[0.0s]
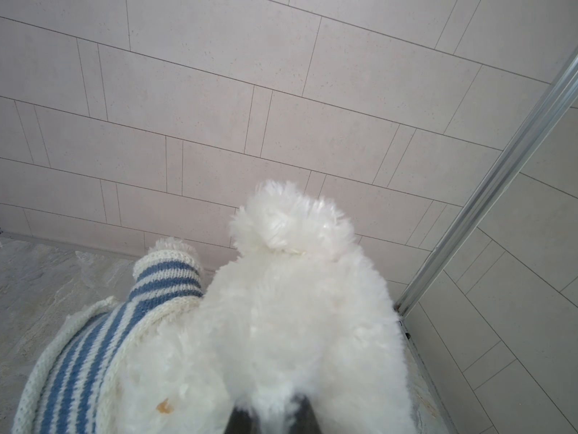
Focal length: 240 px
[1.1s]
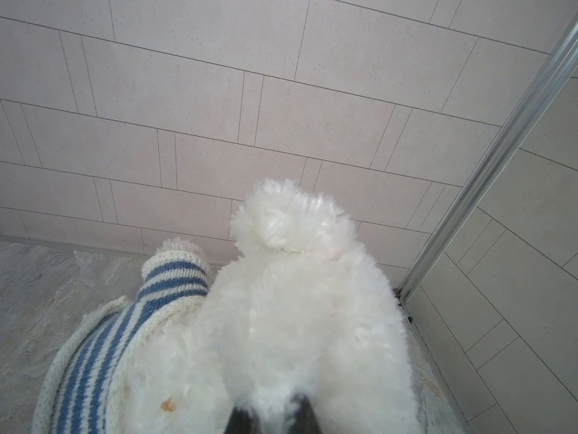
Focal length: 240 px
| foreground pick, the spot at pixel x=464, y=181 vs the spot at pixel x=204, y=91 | the spot at pixel x=204, y=91 |
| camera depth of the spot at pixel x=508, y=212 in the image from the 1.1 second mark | 55.6 cm |
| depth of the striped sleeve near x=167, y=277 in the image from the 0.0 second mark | 15.3 cm |
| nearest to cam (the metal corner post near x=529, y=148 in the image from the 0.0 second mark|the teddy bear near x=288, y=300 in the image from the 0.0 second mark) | the teddy bear |
